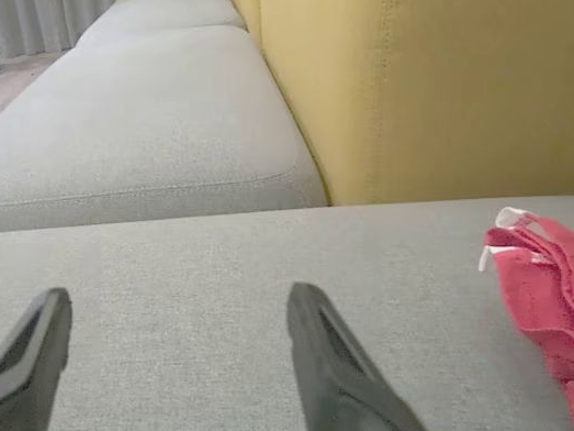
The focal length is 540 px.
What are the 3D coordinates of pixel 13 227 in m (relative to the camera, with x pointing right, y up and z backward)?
(-0.345, -0.012, -0.637)

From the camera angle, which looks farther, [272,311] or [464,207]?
[464,207]

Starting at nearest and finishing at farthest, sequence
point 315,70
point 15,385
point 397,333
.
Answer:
point 15,385 → point 397,333 → point 315,70

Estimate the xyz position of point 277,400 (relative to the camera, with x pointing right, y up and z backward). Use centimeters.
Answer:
(-0.5, -9.8, -28.5)

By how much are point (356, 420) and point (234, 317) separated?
270 mm

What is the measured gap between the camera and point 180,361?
308mm

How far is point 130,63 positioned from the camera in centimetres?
114.9

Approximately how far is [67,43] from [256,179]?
11.332ft

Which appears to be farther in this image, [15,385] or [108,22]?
[108,22]

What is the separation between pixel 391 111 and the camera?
2.009ft

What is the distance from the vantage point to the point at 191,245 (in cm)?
43.7

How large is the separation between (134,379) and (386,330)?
0.153 metres

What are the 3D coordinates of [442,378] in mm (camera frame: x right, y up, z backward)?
(81, -88, -304)

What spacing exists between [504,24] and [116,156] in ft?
1.480

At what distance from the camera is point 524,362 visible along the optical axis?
12.56 inches

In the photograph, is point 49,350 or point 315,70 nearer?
point 49,350

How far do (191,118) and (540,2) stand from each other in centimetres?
43.6

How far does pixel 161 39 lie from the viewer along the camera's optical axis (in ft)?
4.509

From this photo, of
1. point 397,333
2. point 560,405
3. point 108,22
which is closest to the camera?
point 560,405

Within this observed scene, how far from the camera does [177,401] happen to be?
280 mm

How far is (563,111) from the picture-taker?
62.2 centimetres

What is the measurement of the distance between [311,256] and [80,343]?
7.13 inches

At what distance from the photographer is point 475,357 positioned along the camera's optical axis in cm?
32.0
